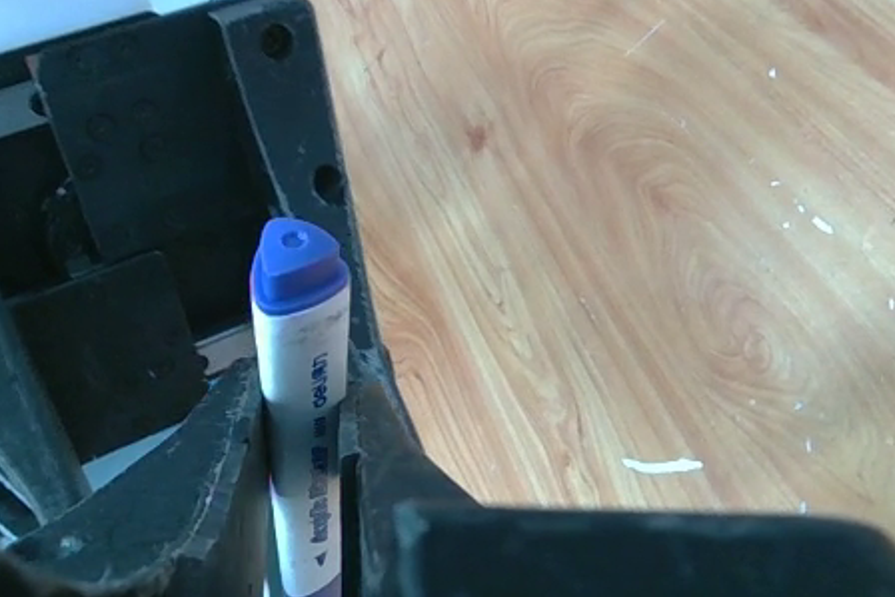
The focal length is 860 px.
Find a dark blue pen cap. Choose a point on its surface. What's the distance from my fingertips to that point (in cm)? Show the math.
Where the fingertips would meet: pixel (308, 384), depth ≈ 14.9 cm
Dark blue pen cap: pixel (300, 274), depth ≈ 10.8 cm
Ahead = object depth - fingertip depth = 10.8 - 14.9 = -4.1 cm
Right of the fingertips ≈ 0.1 cm
Down from the fingertips ≈ -1.9 cm
Distance = sqrt(ahead^2 + right^2 + down^2) = sqrt((-4.1)^2 + 0.1^2 + (-1.9)^2) = 4.5 cm
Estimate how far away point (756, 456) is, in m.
0.303
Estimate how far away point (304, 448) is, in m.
0.127
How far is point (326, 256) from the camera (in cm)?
11.0
